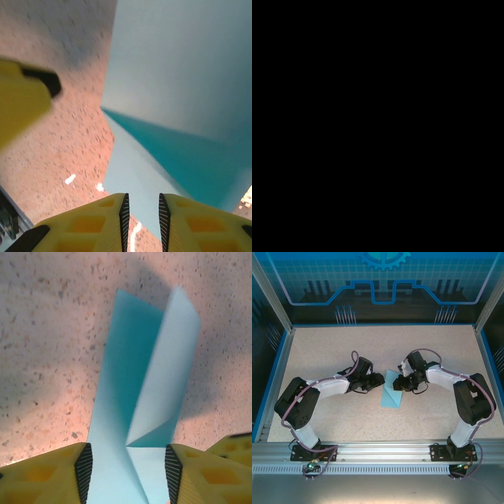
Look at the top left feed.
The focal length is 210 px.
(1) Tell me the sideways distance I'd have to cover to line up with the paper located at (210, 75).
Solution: right 3.6 centimeters
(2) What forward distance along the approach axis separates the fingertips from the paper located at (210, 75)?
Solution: 4.5 centimeters
